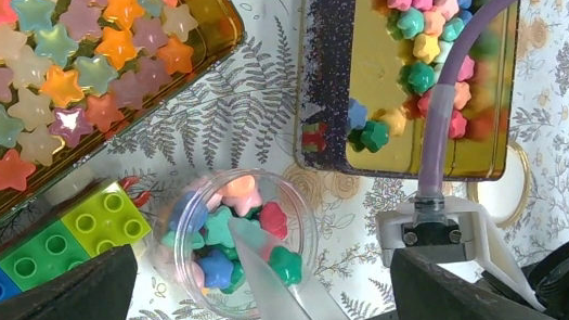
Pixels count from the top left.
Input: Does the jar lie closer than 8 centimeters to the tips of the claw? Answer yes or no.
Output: no
